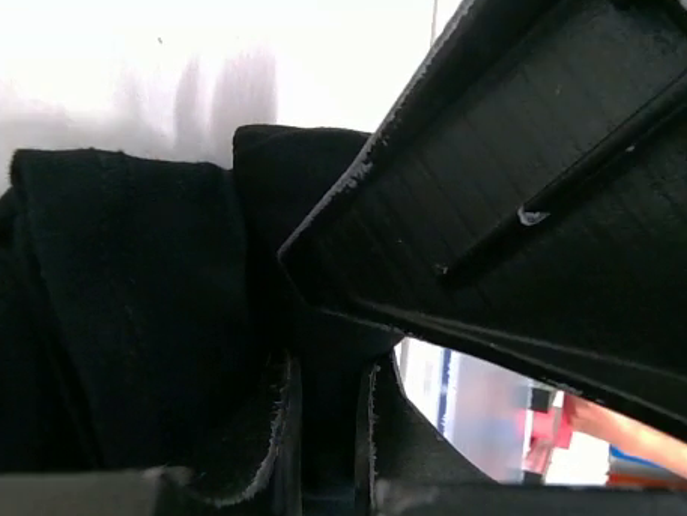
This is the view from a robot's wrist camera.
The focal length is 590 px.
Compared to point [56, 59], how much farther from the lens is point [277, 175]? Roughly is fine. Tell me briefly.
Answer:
In this image, point [277, 175] is behind point [56, 59] by roughly 3 cm.
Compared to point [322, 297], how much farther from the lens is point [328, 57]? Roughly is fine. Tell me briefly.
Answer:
In this image, point [328, 57] is behind point [322, 297] by roughly 7 cm.
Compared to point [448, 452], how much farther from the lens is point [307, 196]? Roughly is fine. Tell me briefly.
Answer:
In this image, point [307, 196] is behind point [448, 452] by roughly 5 cm.
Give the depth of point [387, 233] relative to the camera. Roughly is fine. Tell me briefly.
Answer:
Along the camera's viewing axis, point [387, 233] is 9 cm out.
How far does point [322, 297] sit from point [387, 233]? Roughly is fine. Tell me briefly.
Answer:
In the real scene, point [387, 233] and point [322, 297] are separated by 2 cm, point to point.
